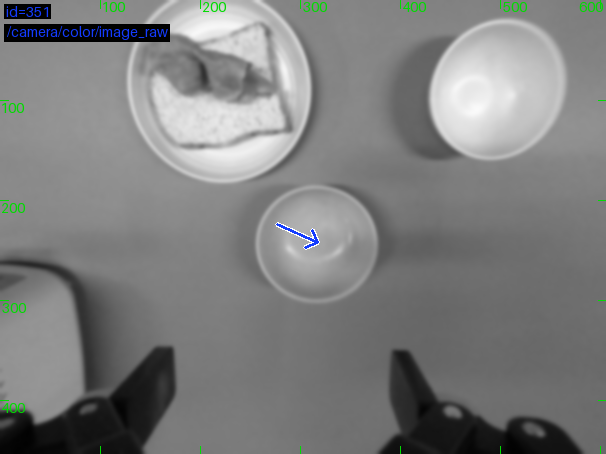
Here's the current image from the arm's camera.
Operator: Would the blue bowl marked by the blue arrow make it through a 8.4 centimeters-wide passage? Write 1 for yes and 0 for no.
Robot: 0
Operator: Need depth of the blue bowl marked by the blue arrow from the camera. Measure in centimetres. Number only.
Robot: 45.5
